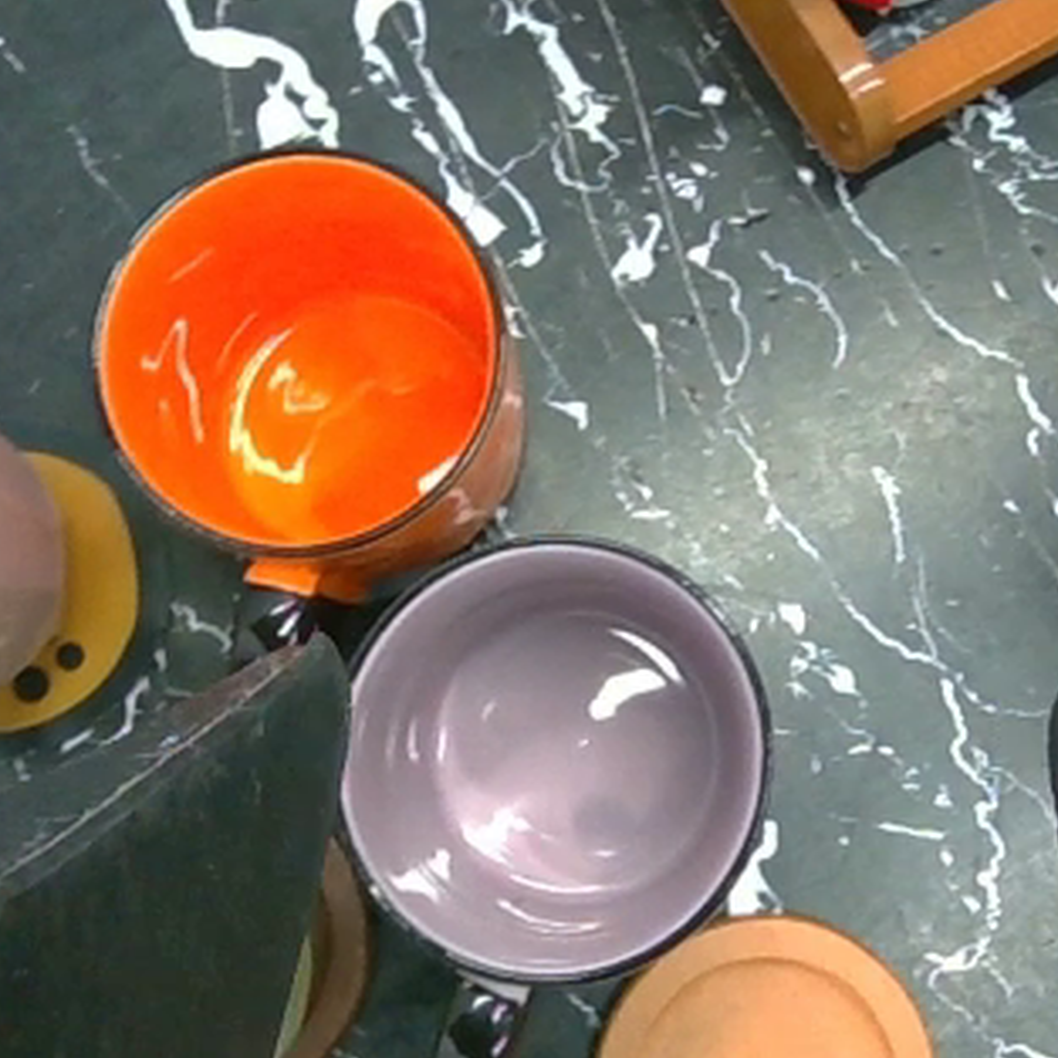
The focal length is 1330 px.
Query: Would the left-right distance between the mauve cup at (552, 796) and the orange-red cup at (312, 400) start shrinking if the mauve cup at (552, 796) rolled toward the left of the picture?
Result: yes
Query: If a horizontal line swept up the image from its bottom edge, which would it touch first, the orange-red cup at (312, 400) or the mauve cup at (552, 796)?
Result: the mauve cup
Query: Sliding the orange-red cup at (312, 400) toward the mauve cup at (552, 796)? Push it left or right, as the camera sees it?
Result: right
